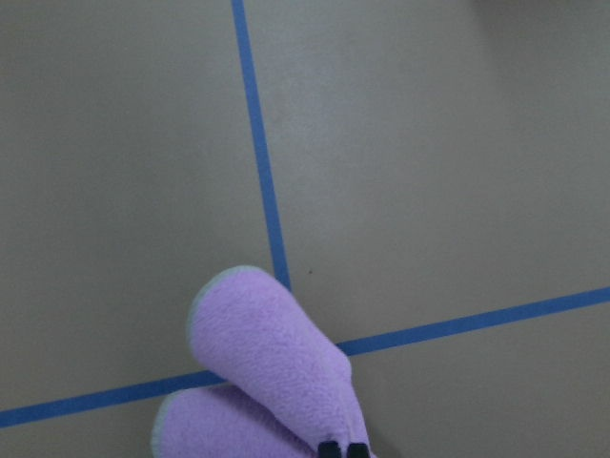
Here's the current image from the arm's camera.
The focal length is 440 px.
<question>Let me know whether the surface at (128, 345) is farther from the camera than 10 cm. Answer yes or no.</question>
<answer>yes</answer>
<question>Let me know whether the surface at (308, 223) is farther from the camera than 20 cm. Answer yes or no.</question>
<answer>yes</answer>
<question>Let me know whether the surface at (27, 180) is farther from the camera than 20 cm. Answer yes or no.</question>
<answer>yes</answer>
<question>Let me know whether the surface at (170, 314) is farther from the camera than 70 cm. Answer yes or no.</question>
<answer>no</answer>
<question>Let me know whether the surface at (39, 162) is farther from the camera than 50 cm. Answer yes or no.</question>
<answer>no</answer>
